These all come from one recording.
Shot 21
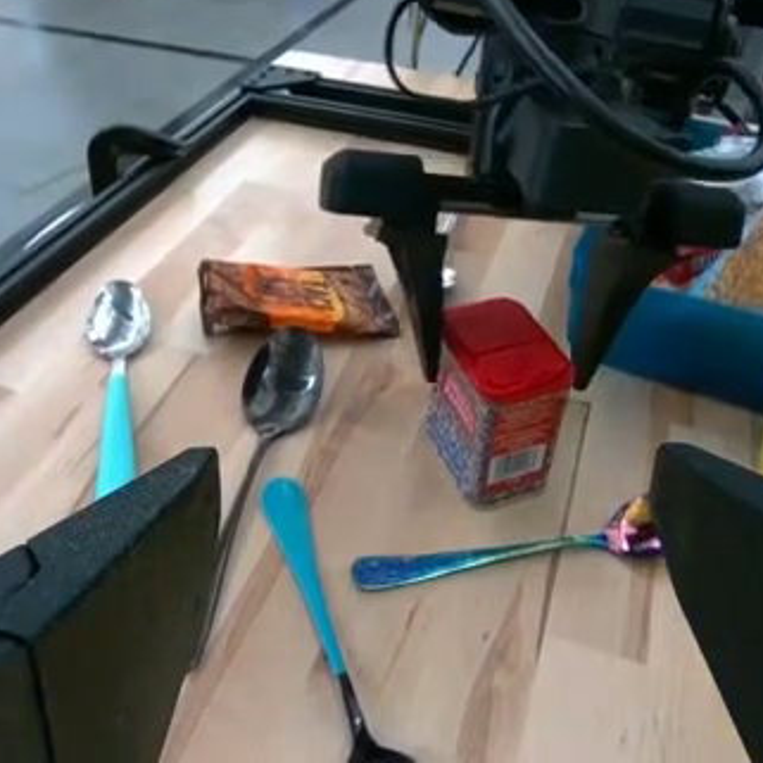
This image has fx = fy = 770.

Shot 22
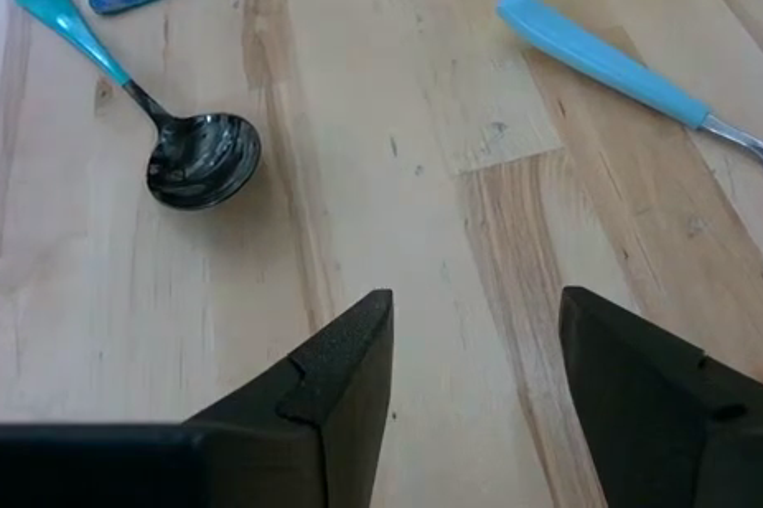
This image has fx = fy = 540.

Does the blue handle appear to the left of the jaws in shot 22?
No
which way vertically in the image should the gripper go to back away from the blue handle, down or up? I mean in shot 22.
down
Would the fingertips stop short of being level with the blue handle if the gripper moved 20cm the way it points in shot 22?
No
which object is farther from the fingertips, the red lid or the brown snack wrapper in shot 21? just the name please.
brown snack wrapper
